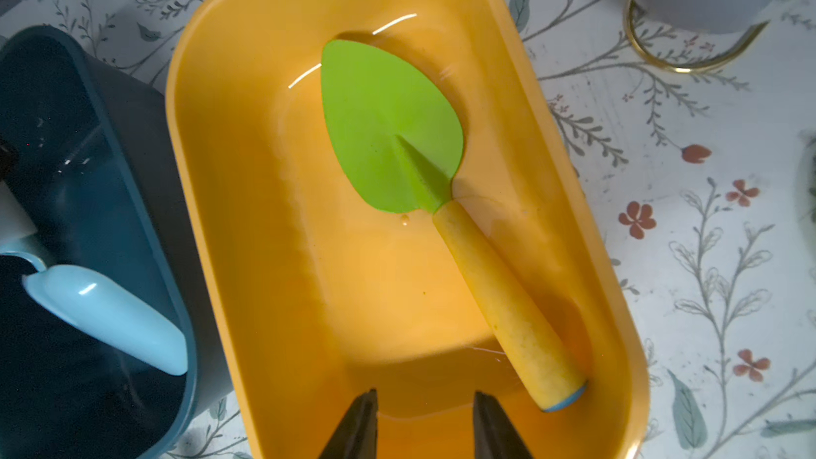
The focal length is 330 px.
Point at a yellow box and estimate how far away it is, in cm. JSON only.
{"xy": [238, 242], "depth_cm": 17.3}
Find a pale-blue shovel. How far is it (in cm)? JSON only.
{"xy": [109, 313], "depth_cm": 18.8}
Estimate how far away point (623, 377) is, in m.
0.115
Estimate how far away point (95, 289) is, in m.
0.183
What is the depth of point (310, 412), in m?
0.172
